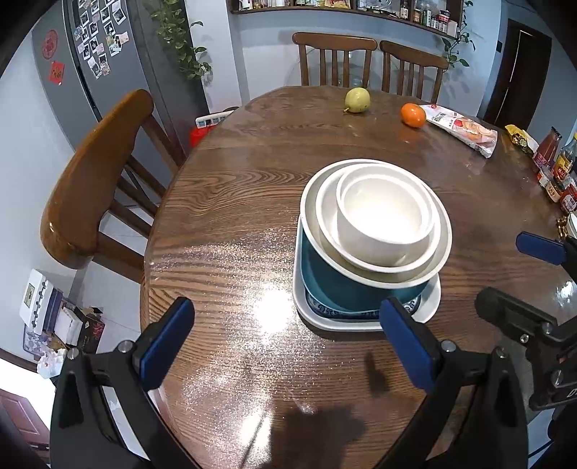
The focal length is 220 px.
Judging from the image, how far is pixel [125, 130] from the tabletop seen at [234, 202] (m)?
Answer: 0.289
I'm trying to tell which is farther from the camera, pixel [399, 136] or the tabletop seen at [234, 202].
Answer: pixel [399, 136]
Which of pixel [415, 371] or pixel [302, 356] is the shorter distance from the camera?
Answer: pixel [415, 371]
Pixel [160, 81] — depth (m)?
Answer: 0.709
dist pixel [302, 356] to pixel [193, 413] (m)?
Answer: 0.124
